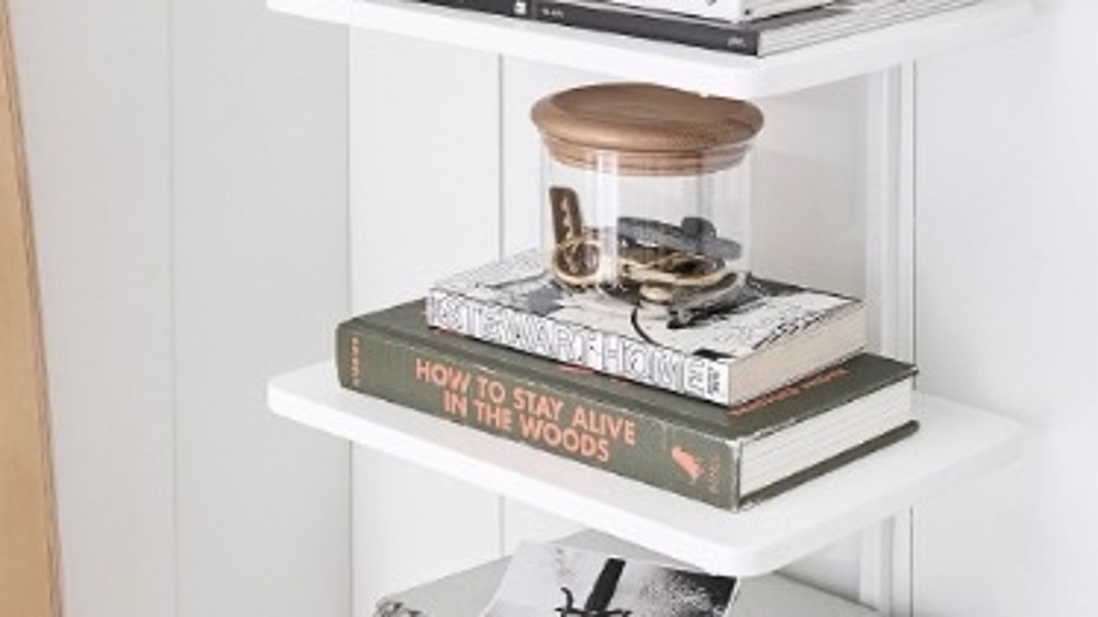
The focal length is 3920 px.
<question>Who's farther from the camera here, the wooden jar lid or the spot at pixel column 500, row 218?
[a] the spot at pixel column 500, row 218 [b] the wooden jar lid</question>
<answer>a</answer>
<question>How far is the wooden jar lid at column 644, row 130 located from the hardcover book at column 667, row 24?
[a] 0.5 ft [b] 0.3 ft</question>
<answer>b</answer>
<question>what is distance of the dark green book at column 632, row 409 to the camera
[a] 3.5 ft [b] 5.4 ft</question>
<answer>b</answer>
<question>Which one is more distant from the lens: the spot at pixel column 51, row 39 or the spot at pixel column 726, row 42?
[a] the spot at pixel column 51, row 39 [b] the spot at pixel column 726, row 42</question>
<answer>a</answer>
